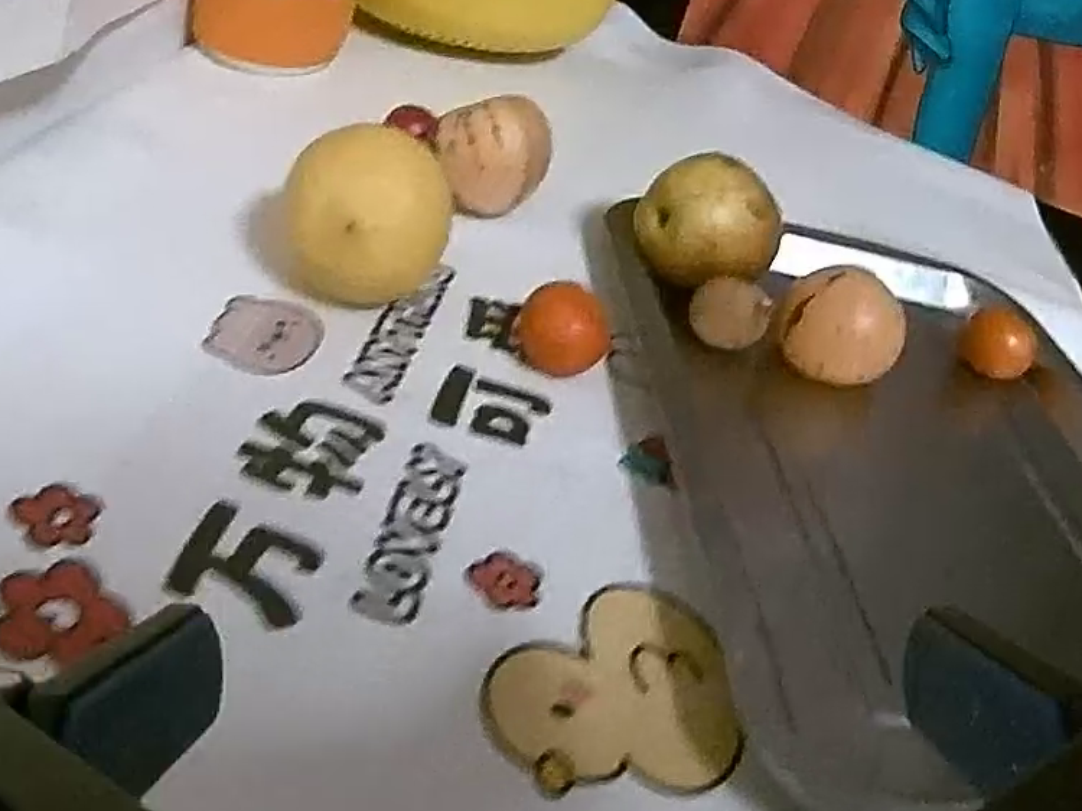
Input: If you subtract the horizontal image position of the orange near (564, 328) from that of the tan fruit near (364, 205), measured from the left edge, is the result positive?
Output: No
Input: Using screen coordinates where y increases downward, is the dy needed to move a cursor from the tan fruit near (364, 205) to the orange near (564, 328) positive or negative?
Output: Positive
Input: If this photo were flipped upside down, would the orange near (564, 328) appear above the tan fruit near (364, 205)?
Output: Yes
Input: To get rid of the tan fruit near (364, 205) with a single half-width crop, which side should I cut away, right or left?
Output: Left
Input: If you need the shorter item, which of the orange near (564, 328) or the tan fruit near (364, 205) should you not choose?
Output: The tan fruit
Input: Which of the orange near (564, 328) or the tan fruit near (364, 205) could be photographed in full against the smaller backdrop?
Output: The orange
